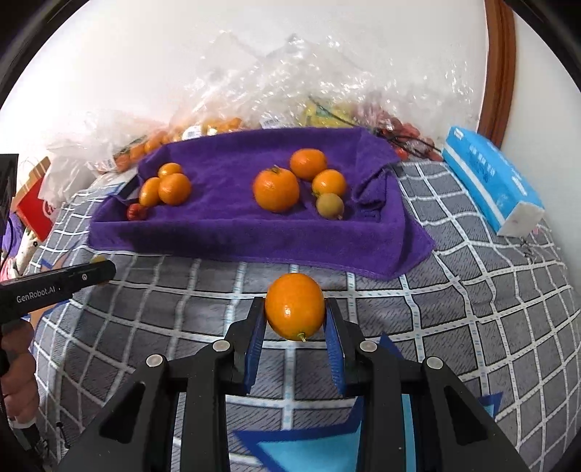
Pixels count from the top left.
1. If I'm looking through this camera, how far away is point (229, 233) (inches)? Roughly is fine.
6
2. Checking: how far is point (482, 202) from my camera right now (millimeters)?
190
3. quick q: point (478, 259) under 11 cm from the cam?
nope
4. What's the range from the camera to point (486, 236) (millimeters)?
168
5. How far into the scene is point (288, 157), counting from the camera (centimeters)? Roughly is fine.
28
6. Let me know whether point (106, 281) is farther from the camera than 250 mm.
nope
